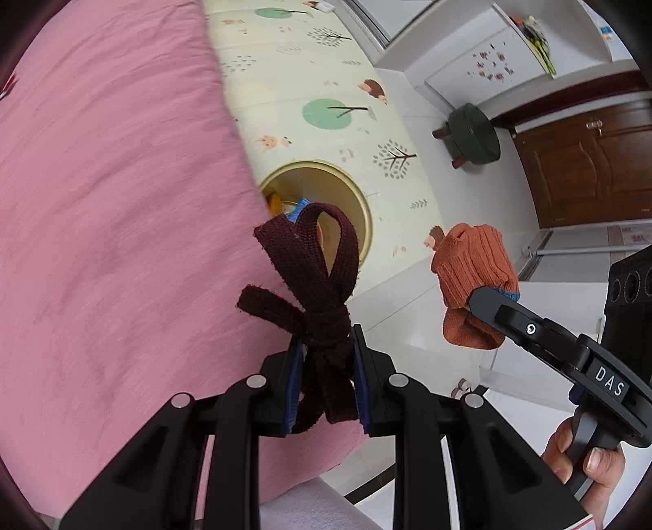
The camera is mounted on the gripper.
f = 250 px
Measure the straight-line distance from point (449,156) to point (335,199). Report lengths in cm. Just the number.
90.2

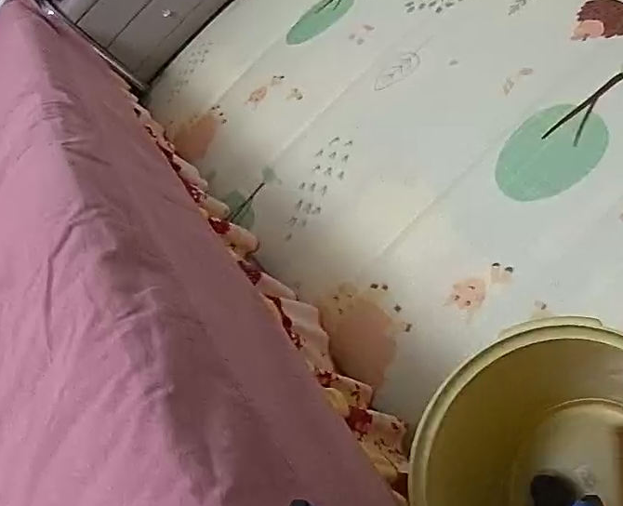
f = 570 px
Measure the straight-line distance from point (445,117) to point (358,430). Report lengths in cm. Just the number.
62.2

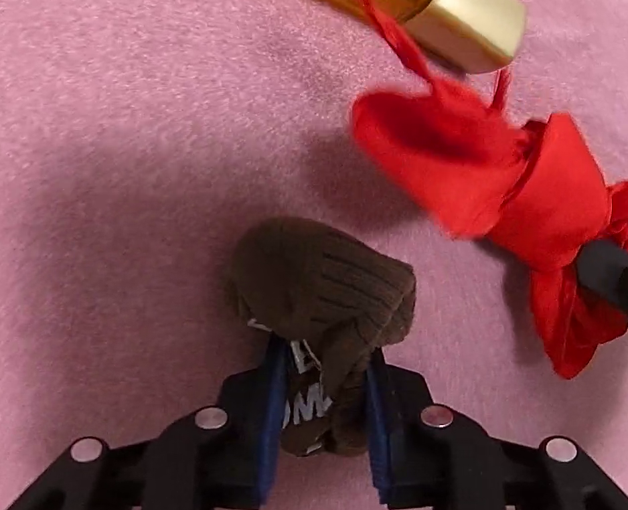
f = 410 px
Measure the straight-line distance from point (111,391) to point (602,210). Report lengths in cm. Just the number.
15.3

